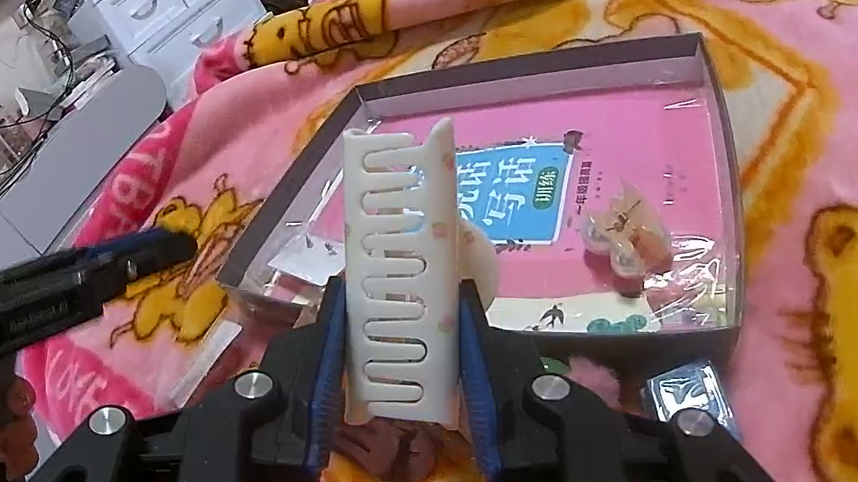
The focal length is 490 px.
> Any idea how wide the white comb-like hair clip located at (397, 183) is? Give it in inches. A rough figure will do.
roughly 1 inch
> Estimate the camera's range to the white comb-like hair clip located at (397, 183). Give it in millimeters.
roughly 109 millimeters
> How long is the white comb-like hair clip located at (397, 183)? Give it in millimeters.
roughly 65 millimeters
